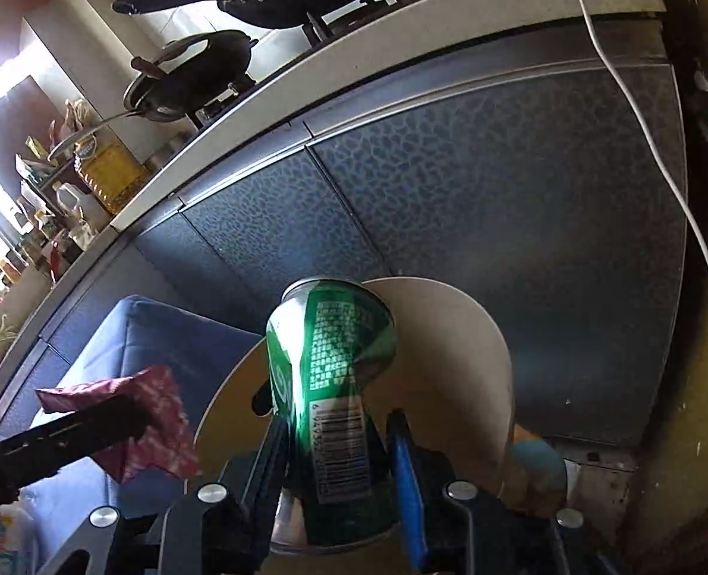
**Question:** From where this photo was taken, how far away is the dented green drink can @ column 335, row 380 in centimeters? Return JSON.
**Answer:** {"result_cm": 10.8}

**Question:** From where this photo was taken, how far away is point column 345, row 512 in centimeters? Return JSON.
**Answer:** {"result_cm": 9.1}

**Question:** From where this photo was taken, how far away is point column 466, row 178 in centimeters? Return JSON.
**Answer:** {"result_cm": 32.6}

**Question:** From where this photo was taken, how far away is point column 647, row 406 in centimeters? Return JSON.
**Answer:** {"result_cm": 38.6}

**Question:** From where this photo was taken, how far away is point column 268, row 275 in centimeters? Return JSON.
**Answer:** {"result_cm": 65.9}

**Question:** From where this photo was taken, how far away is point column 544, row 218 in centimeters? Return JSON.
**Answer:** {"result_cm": 31.0}

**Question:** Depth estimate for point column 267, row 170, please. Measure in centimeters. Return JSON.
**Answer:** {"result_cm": 44.6}

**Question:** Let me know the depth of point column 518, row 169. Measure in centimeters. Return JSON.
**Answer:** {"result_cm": 29.1}

